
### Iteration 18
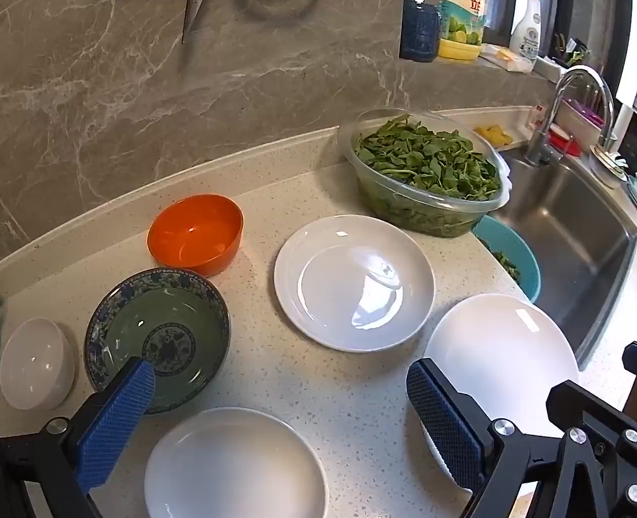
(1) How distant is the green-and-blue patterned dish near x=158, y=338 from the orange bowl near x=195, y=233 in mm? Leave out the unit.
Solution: 135
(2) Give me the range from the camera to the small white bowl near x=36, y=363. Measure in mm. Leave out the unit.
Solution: 234

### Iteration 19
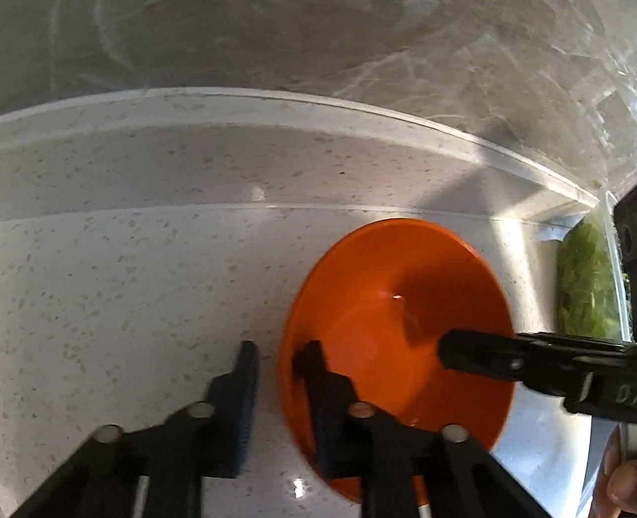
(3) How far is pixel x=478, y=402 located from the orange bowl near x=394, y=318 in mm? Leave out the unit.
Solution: 66
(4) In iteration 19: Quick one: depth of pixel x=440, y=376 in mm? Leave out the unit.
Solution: 152
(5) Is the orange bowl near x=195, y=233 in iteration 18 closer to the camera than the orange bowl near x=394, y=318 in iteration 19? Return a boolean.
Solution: false
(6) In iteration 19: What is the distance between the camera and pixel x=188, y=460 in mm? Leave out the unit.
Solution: 52
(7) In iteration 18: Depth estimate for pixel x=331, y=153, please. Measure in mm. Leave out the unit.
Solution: 452
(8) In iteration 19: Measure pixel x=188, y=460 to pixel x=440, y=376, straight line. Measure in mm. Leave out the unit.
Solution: 141
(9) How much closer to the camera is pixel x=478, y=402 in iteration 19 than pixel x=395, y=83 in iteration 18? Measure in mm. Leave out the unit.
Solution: 293
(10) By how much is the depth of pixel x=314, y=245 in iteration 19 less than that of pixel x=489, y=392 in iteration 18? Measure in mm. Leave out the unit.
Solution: 87
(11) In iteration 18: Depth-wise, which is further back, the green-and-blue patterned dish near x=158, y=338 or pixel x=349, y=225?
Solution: pixel x=349, y=225
